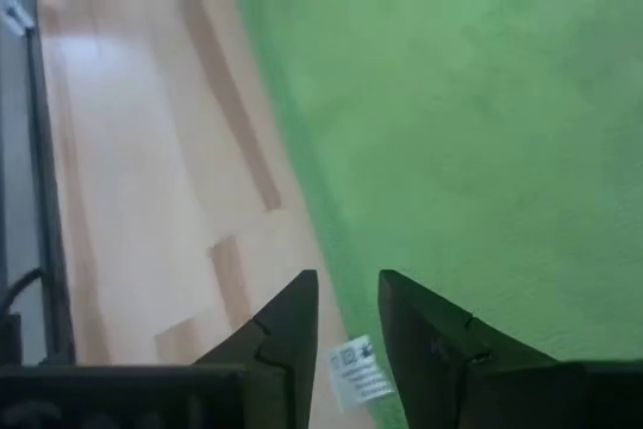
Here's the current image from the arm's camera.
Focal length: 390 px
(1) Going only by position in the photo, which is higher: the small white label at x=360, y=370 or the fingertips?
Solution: The fingertips
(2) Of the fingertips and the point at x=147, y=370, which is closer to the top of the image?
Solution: The fingertips
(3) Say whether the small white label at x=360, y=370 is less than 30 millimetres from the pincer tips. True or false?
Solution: False
